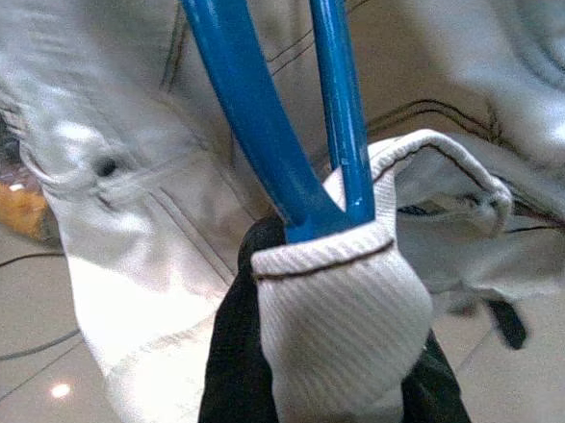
Depth reading at pixel [350, 152]? Tell me briefly.
Pixel [350, 152] is at a depth of 2.4 inches.

What's the range from the camera to pixel [56, 351]? Tell me briefly.
Along the camera's viewing axis, pixel [56, 351] is 34.1 inches out.

What is the depth value of pixel [1, 395]? Tell me briefly.
In camera coordinates, pixel [1, 395] has a depth of 33.0 inches.

Depth reading at pixel [340, 379]? Tell me briefly.
The estimated depth of pixel [340, 379] from the camera is 2.4 inches.

Where along the depth axis is pixel [446, 186], counting from the camera? Tell me briefly.
Pixel [446, 186] lies at roughly 3.1 inches from the camera.

